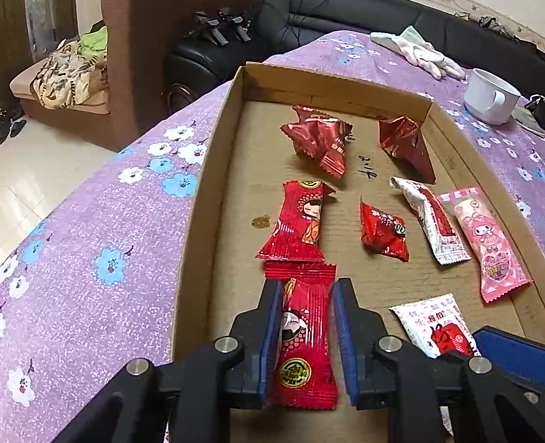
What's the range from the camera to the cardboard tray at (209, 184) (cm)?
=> About 16.0 centimeters from the camera.
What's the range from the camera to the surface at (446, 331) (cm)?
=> About 12.0 centimeters from the camera.
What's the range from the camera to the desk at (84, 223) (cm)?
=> About 16.5 centimeters from the camera.
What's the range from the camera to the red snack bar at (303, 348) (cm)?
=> About 11.5 centimeters from the camera.
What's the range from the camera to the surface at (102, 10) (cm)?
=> About 83.1 centimeters from the camera.
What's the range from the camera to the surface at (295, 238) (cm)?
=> About 15.2 centimeters from the camera.
